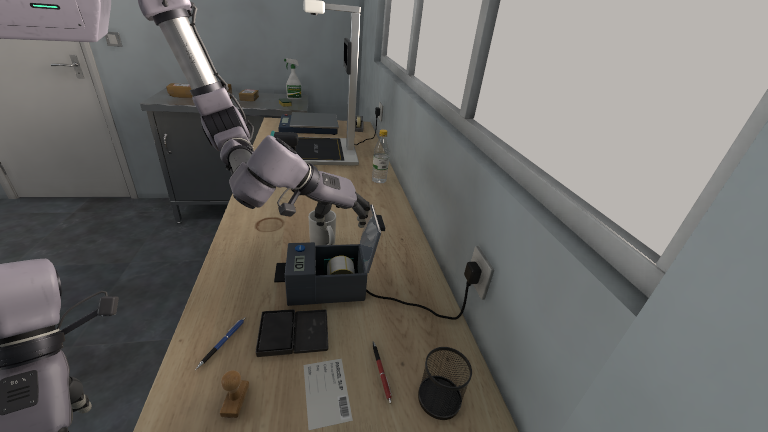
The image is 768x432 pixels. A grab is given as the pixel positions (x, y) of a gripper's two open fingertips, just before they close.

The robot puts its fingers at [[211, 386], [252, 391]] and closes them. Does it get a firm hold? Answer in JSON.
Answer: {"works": true}

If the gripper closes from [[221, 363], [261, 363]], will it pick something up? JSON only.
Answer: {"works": false, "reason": "misses"}

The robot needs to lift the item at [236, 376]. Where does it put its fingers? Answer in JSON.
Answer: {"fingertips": [[210, 390], [254, 380]]}

